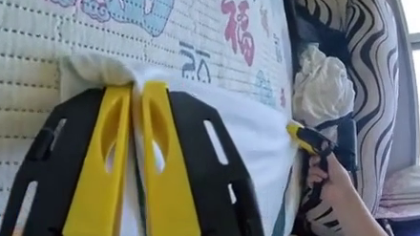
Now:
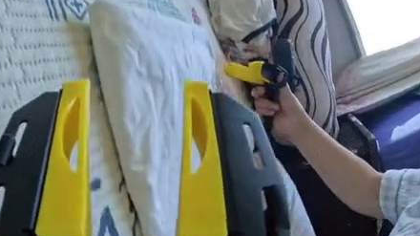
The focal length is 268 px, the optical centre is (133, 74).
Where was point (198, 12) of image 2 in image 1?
[285, 92]
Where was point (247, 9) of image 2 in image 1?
[329, 97]
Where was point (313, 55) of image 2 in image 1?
[374, 158]
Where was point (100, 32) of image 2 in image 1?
hidden
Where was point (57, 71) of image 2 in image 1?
hidden
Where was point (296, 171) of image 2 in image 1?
out of view
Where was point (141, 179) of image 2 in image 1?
out of view
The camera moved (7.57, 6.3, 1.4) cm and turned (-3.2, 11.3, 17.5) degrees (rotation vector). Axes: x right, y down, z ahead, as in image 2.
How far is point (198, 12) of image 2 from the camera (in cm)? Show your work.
Match in image 1: (285, 92)
Lens distortion: too large to triangulate
Depth ~ 59.3 cm
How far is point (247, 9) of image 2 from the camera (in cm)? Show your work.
Match in image 1: (329, 97)
Lens distortion: too large to triangulate
Depth ~ 67.6 cm
